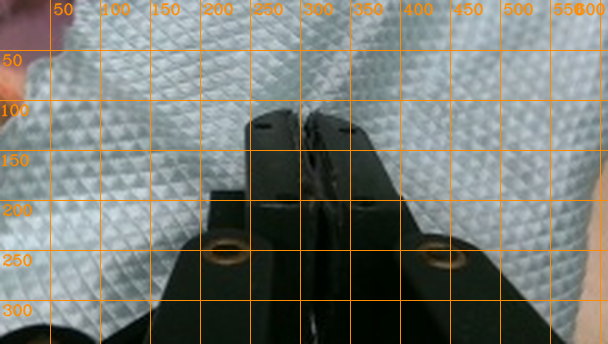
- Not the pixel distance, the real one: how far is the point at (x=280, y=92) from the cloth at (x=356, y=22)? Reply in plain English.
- Best guess: 18 millimeters.
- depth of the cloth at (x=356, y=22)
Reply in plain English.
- Approximately 103 millimeters.
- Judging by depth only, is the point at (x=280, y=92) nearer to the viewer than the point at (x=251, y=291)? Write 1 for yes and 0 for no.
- 0
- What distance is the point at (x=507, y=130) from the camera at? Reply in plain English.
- Roughly 104 millimeters.
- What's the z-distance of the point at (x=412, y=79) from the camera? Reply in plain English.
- Roughly 105 millimeters.
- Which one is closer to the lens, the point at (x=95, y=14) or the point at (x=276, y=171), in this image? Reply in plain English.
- The point at (x=276, y=171) is nearer.
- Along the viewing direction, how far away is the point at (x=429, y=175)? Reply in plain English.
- 101 millimeters.
